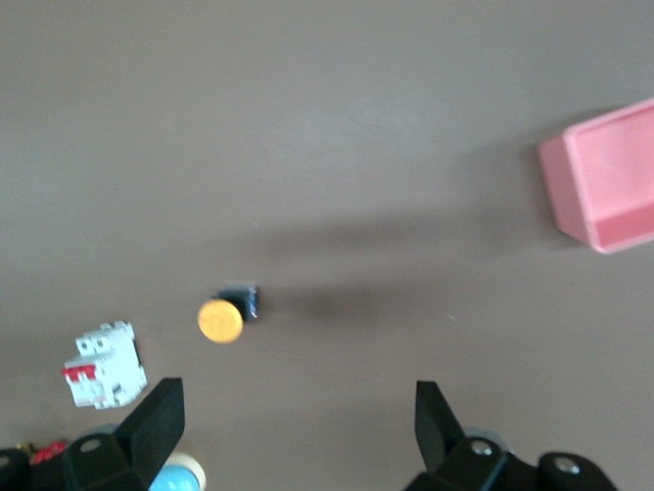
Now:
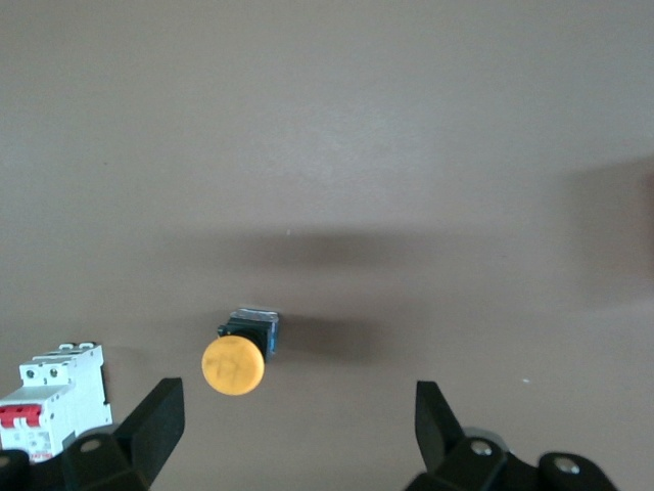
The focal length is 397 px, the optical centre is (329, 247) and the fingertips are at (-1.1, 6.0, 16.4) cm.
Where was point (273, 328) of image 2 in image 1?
[251, 295]
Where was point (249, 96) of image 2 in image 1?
[215, 126]
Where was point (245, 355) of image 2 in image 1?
[227, 313]
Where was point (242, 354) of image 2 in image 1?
[225, 312]
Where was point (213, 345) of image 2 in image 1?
[204, 307]
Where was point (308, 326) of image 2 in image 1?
[279, 292]
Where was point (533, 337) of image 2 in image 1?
[454, 283]
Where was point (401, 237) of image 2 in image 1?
[341, 219]
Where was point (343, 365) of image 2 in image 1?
[311, 320]
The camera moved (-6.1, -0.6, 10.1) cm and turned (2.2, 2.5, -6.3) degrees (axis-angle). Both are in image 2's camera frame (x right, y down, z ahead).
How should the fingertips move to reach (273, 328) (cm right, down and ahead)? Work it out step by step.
Match in image 1: (251, 295)
Lens distortion: small
With the camera's turn undone = (251, 295) rotated by (-2.2, -2.5, 6.3) degrees = (227, 301)
Disparity in x = 227 − 273 = -46 px
Pixels from centre = 227 − 329 = -102 px
Depth = (focal length × move right − pixels from centre × move ahead) ÷ disparity = (397 × (-6.1) − (-102) × 10.1) ÷ (-46) = (-2421.7 − (-1030.2)) ÷ (-46) = -1391.5 ÷ (-46) = 30.2 cm
Right of the camera = (x − centre x) × depth ÷ focal length = (273 − 329) × 30.2 ÷ 397 = -4.3 cm
Down from the camera = (y − centre y) × depth ÷ focal length = (328 − 247) × 30.2 ÷ 397 = 6.2 cm
From the fingertips = (right, down, depth) − fingertips = (-4.3, 6.2, 30.2) − (-1.1, 6.0, 16.4) = (-3.2, 0.2, 13.8) cm
Between the fingers? no
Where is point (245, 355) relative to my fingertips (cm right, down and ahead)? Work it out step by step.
Match in image 1: (227, 313)
Lens distortion: small
With the camera's turn undone = (227, 313) rotated by (-2.2, -2.5, 6.3) degrees = (200, 317)
Disparity in x = 200 − 245 = -45 px
Pixels from centre = 200 − 329 = -129 px
Depth = (focal length × move right − pixels from centre × move ahead) ÷ disparity = (397 × (-6.1) − (-129) × 10.1) ÷ (-45) = (-2421.7 − (-1302.9)) ÷ (-45) = -1118.8 ÷ (-45) = 24.9 cm
Right of the camera = (x − centre x) × depth ÷ focal length = (245 − 329) × 24.9 ÷ 397 = -5.3 cm
Down from the camera = (y − centre y) × depth ÷ focal length = (355 − 247) × 24.9 ÷ 397 = 6.8 cm
From the fingertips = (right, down, depth) − fingertips = (-5.3, 6.8, 24.9) − (-1.1, 6.0, 16.4) = (-4.2, 0.8, 8.5) cm
Between the fingers? no
